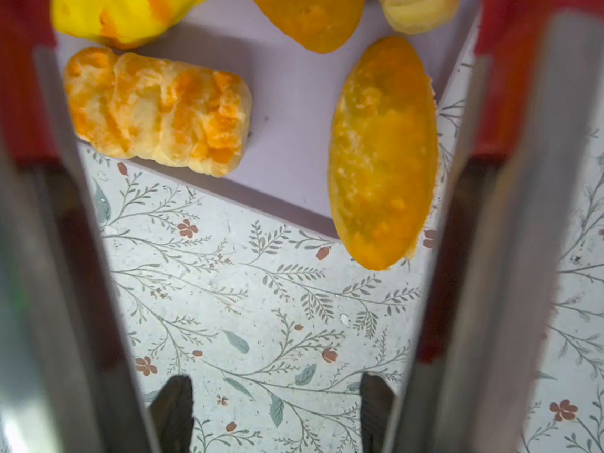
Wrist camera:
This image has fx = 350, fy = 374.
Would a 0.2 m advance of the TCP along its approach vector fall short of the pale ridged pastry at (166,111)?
no

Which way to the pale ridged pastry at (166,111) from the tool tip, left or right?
My answer: left.

